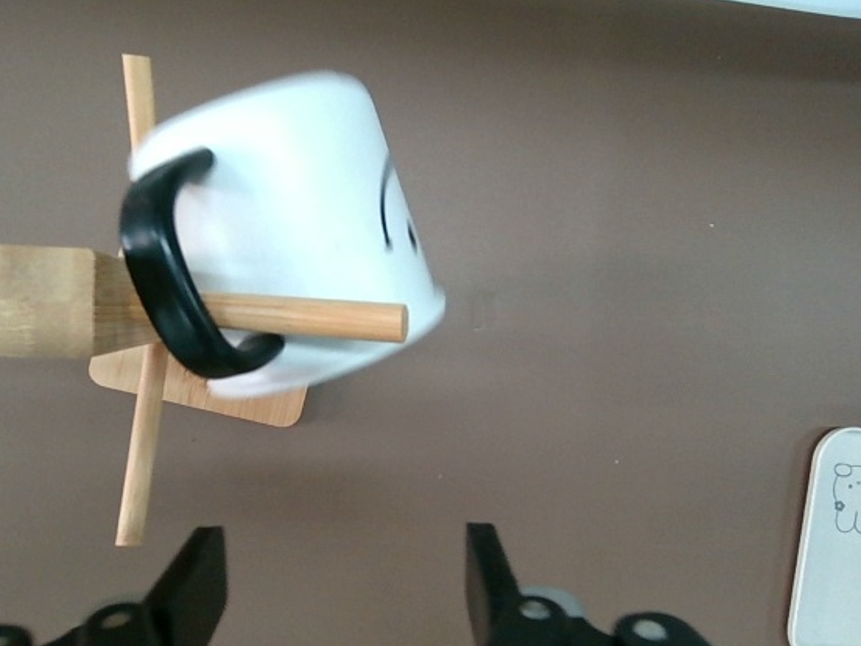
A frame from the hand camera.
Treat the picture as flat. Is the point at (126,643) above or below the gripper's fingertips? In the picture, the point at (126,643) is below the gripper's fingertips.
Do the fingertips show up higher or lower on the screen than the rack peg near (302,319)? The fingertips are lower in the 2D image.
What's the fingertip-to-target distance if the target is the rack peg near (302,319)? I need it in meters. The gap is 0.07 m.
